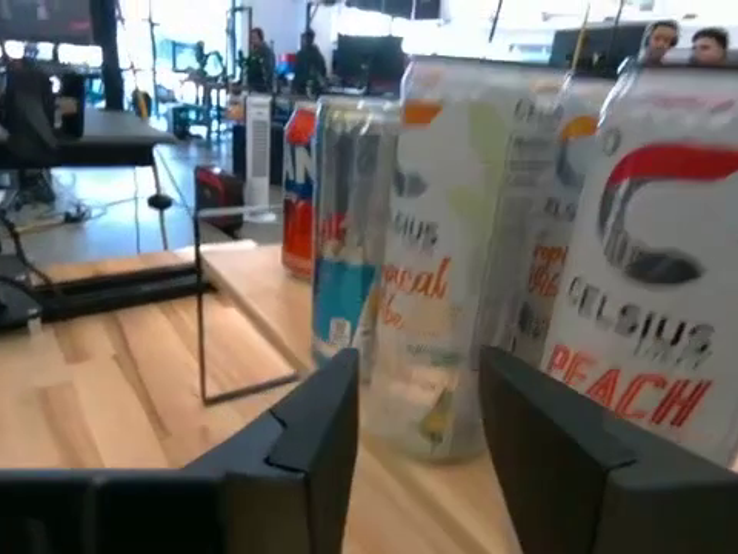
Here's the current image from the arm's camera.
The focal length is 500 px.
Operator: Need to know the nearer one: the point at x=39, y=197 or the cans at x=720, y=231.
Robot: cans at x=720, y=231
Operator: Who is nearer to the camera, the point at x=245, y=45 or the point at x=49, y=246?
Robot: point at x=49, y=246
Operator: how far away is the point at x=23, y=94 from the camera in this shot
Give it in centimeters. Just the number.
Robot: 34.6
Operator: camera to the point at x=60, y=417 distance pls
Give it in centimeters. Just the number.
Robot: 42.6
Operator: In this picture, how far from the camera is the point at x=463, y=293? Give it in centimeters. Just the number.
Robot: 17.8
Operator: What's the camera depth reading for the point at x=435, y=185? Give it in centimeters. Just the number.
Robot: 16.8
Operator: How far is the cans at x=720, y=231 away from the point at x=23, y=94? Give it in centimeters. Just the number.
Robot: 41.0
